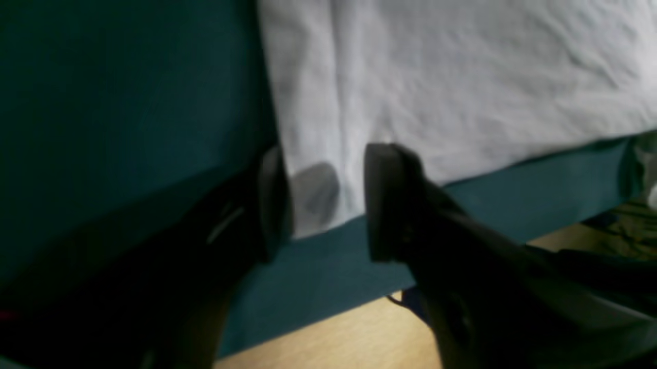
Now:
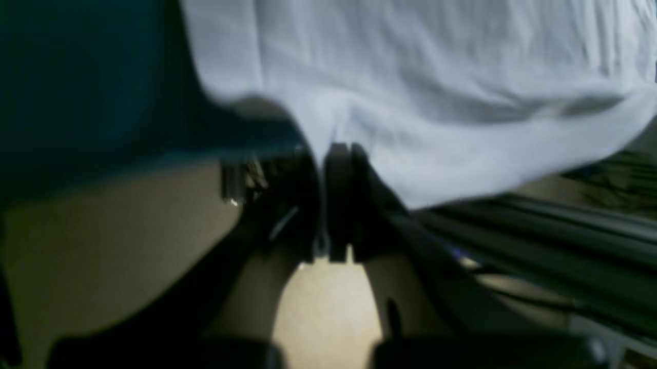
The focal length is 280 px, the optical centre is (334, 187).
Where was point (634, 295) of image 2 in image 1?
out of view
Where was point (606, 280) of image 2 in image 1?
out of view
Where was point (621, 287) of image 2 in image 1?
out of view
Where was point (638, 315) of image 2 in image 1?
out of view
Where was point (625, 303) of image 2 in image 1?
out of view
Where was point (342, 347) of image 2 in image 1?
out of view
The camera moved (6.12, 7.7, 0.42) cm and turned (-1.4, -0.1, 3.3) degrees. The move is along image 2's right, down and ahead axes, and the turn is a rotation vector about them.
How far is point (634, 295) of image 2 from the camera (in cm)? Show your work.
Match in image 1: out of view, so can't triangulate
Depth ≈ 19.2 cm
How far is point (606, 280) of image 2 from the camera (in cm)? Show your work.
Match in image 1: out of view, so can't triangulate
Depth ≈ 20.5 cm
